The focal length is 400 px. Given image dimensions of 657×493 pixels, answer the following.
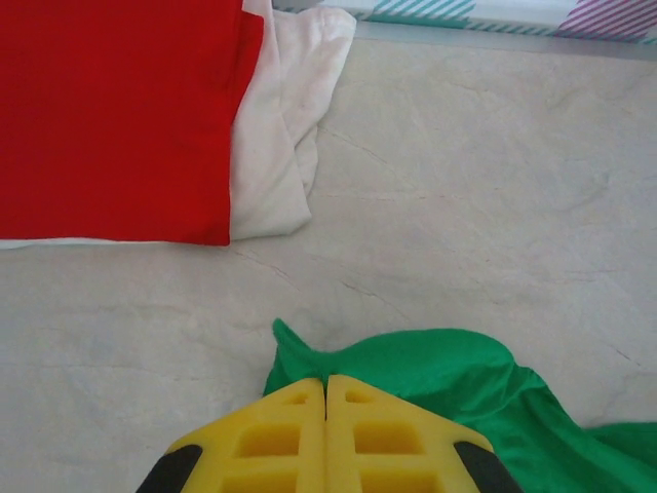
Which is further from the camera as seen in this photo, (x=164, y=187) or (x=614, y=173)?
(x=614, y=173)

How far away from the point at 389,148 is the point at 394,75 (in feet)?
0.226

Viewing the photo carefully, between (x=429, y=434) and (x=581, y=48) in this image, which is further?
(x=581, y=48)

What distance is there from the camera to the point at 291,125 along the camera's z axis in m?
0.285

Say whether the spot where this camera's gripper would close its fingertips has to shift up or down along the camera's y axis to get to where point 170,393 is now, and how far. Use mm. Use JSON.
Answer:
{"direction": "down", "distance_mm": 50}

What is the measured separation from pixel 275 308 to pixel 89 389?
0.115 m

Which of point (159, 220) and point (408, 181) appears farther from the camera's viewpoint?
point (408, 181)

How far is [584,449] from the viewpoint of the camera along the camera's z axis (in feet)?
0.748

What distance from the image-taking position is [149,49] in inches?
10.57

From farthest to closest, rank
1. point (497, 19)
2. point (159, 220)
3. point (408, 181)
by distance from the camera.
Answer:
point (497, 19), point (408, 181), point (159, 220)

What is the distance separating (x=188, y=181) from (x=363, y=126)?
0.450 feet

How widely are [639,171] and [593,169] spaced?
1.53 inches

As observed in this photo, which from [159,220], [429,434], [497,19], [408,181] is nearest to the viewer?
[429,434]

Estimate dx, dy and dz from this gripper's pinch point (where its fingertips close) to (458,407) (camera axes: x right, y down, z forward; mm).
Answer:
(77, 56, 137)

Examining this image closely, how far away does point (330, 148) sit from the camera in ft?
0.968

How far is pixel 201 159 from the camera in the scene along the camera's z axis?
251mm

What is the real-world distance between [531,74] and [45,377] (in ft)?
1.366

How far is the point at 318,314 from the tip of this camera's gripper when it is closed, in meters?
0.163

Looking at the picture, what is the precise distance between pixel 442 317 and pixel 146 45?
26.9 cm

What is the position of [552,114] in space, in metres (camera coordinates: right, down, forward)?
(0.188, -0.109, 0.326)

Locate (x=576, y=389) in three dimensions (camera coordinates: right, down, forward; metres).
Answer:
(0.163, 0.091, 0.256)

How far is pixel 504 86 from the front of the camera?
330mm

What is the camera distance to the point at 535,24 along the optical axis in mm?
365

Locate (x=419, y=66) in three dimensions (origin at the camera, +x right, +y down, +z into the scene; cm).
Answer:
(7.9, -14.9, 32.8)

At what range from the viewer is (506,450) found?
236 millimetres

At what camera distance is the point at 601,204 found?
0.303 metres

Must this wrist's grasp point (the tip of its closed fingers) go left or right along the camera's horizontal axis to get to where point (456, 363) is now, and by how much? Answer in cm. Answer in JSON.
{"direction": "right", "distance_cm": 7.4}
